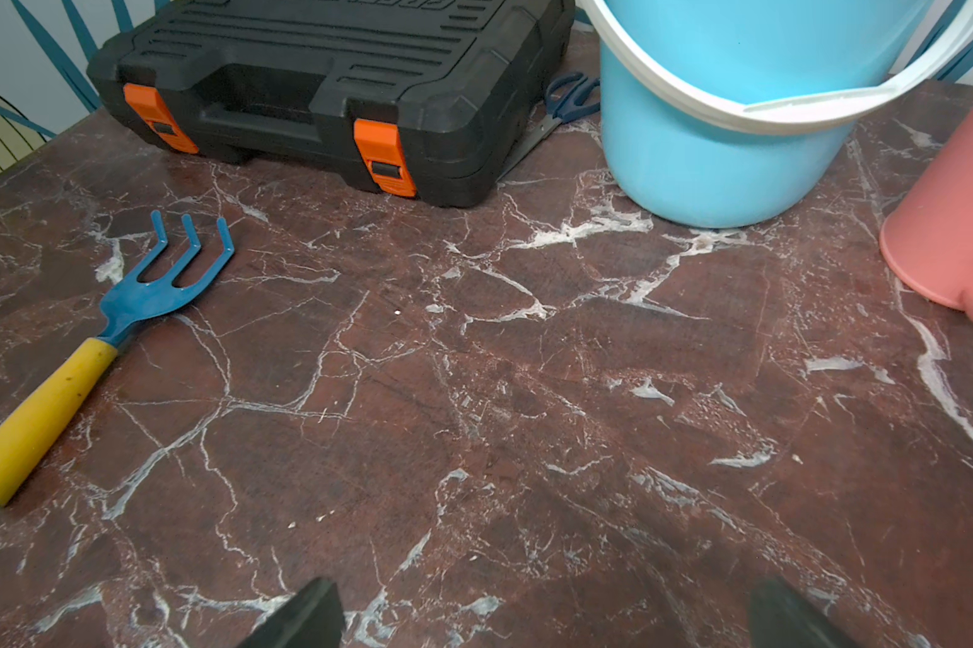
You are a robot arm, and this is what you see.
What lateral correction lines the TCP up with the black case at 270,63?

Something like 0.226 m to the left.

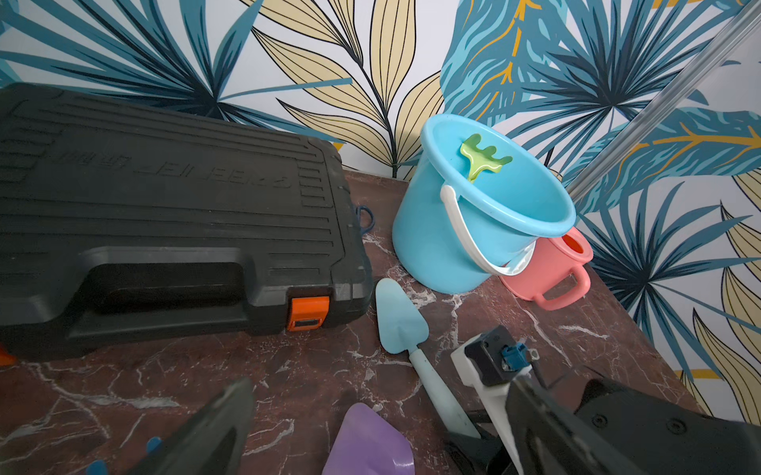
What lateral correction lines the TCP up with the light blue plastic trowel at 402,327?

Something like 0.031 m to the right.

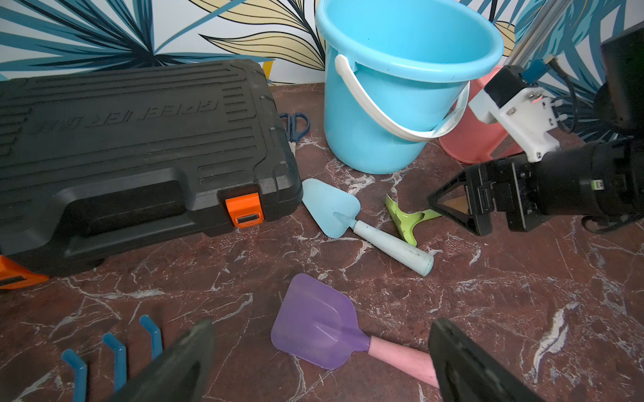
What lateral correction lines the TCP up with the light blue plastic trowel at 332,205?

Something like 0.016 m to the right.

